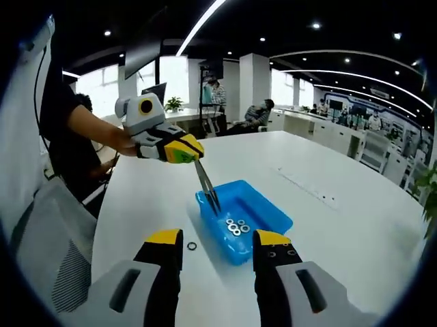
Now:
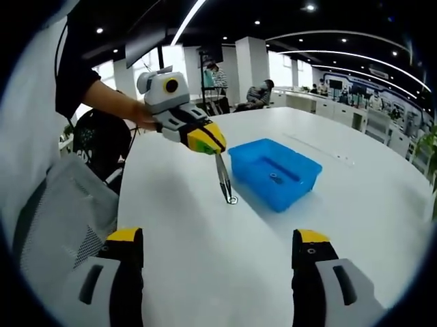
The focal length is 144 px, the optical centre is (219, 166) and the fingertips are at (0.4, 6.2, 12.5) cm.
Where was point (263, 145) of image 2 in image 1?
[239, 186]
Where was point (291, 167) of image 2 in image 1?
[263, 215]
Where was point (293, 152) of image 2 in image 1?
[266, 202]
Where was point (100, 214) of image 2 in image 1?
[79, 235]
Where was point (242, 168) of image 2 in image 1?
[211, 212]
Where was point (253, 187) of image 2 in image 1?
[216, 235]
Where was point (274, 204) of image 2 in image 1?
[231, 258]
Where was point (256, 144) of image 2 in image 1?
[231, 186]
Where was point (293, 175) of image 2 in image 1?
[263, 223]
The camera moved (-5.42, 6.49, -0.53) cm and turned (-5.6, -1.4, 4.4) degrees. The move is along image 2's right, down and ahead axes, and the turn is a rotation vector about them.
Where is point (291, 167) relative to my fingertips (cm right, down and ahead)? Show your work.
Same point in image 1: (263, 215)
Lens distortion: too large to triangulate
Depth ≈ 29.0 cm
Right of the camera ≈ 16.0 cm
Down from the camera ≈ 0.2 cm
Offset = (right, down, depth) - fingertips = (16.0, 0.2, 29.0) - (0.4, 6.2, 12.5) = (15.6, -6.0, 16.5) cm
Would closing now pinch that exact spot? no
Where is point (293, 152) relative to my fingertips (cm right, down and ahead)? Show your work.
Same point in image 1: (266, 202)
Lens distortion: too large to triangulate
Depth ≈ 27.9 cm
Right of the camera ≈ 15.9 cm
Down from the camera ≈ -2.9 cm
Offset = (right, down, depth) - fingertips = (15.9, -2.9, 27.9) - (0.4, 6.2, 12.5) = (15.5, -9.1, 15.4) cm
Would closing now pinch that exact spot? no
